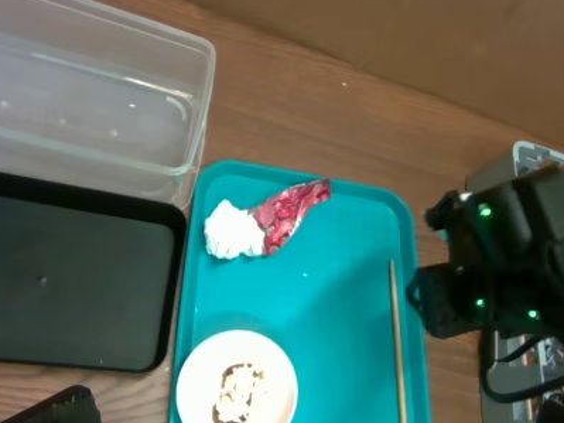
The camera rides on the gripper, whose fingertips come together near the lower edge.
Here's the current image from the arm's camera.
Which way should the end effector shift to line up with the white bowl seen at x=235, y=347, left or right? left
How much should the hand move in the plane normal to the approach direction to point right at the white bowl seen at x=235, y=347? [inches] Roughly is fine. left: 3; down: 9
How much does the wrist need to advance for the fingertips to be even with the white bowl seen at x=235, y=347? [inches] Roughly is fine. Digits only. 12
